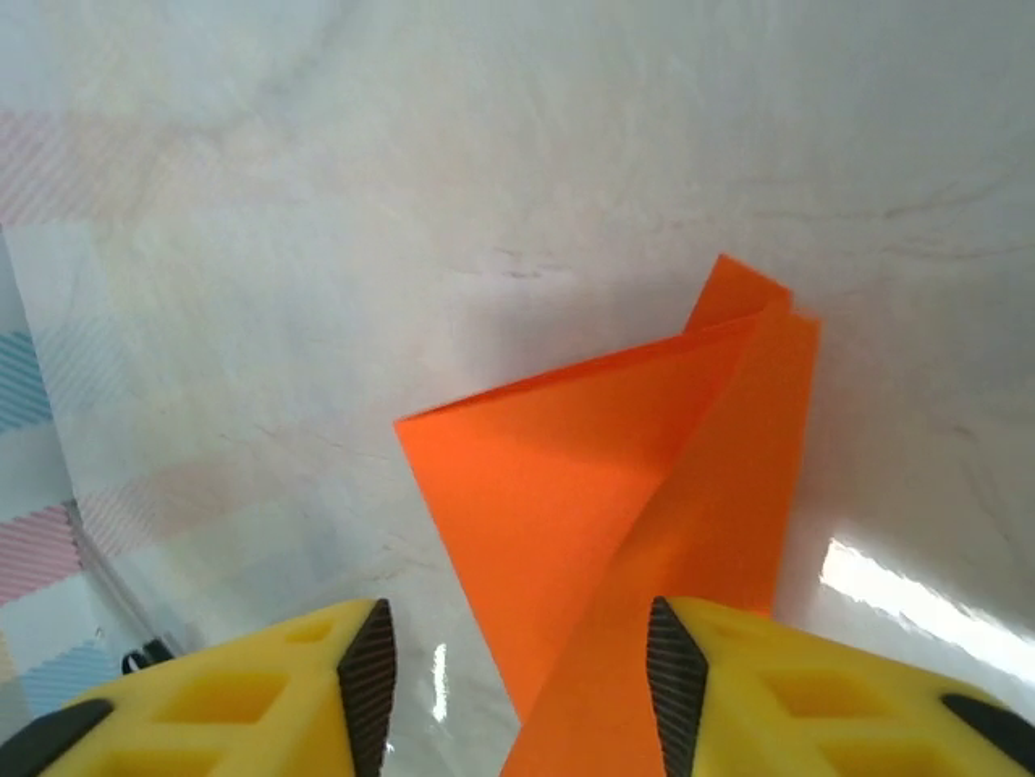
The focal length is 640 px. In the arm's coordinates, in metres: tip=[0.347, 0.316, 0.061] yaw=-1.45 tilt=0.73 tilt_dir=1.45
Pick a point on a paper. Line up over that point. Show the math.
Paper: at (615, 486)
Going straight down, the gripper lands at: (630, 546)
Error right in the picture: about -0.007 m
Error up in the picture: about 0.009 m
Picture right, in the arm's axes = (cos(yaw), sin(yaw)) = (cos(-1.45), sin(-1.45)) = (0.121, -0.993)
Picture up, in the arm's axes = (-sin(yaw), cos(yaw)) = (0.993, 0.121)
Move = error right * picture right + error up * picture up = -0.007 * (0.121, -0.993) + 0.009 * (0.993, 0.121) = (0.008, 0.008) m
New position = tip + move = (0.347, 0.316) + (0.008, 0.008) = (0.355, 0.324) m
Distance to move = sqrt(0.008^2 + 0.008^2) = 0.011 m
Lined up before the move (within 0.02 m)? 0.011 < 0.02, so yes
